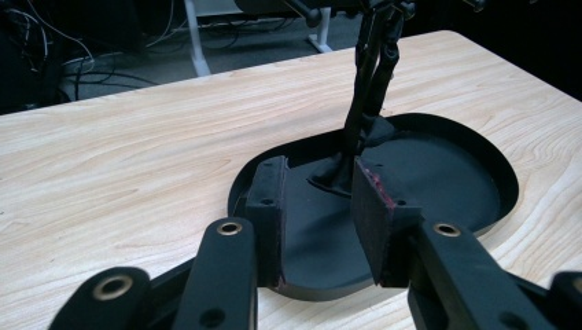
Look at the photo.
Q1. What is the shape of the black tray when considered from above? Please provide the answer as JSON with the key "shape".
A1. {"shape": "oval"}

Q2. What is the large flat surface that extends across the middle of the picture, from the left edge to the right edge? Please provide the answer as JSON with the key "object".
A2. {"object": "wooden table"}

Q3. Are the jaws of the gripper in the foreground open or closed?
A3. They are open.

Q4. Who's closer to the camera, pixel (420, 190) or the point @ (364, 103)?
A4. The point @ (364, 103).

